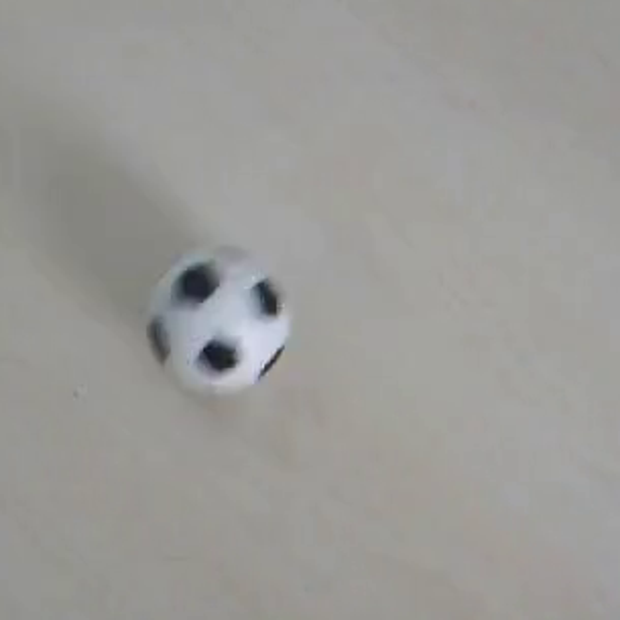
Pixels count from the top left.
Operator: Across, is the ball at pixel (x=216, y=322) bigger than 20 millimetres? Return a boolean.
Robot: True
